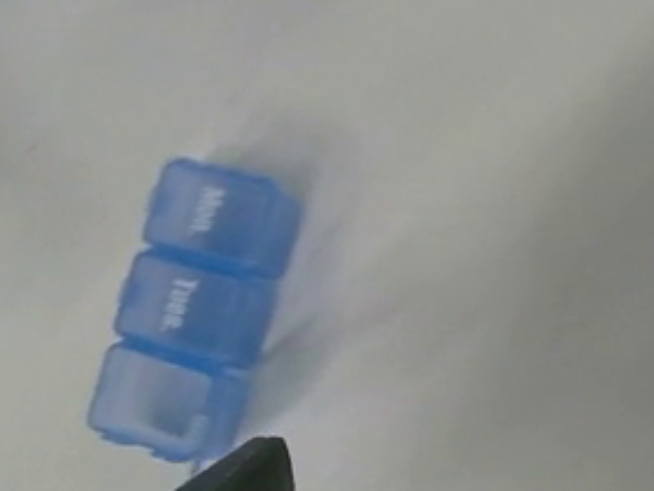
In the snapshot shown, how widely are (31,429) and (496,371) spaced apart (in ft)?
0.519

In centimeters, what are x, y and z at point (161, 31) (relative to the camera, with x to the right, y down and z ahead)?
(-5.4, -7.1, 33.1)

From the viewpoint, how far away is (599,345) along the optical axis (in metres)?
0.241

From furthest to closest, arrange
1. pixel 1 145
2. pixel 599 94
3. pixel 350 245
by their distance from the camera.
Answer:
1. pixel 1 145
2. pixel 350 245
3. pixel 599 94

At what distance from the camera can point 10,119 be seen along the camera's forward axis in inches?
13.75

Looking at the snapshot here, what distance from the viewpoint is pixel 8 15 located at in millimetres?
363

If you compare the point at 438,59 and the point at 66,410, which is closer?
the point at 438,59

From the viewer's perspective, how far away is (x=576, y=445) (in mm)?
237

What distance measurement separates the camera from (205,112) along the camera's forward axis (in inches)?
12.42

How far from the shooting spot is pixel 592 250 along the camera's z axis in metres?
0.249

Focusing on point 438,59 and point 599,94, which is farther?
point 438,59

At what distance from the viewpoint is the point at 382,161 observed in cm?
28.4

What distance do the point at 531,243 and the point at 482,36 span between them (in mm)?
67

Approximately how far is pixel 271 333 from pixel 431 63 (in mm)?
96

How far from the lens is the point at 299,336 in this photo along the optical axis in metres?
0.281

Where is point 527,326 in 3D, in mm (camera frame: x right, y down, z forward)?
(56, 23, 252)

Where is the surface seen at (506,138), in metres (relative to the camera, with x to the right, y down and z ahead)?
(0.053, -0.031, 0.269)

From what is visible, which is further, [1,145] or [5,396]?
[1,145]

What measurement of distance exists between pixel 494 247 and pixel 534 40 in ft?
0.210

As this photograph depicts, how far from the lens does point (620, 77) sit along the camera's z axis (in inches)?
10.19

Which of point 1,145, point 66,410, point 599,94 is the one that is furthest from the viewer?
point 1,145

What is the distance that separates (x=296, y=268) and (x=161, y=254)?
40mm

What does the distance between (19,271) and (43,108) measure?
5.8 cm
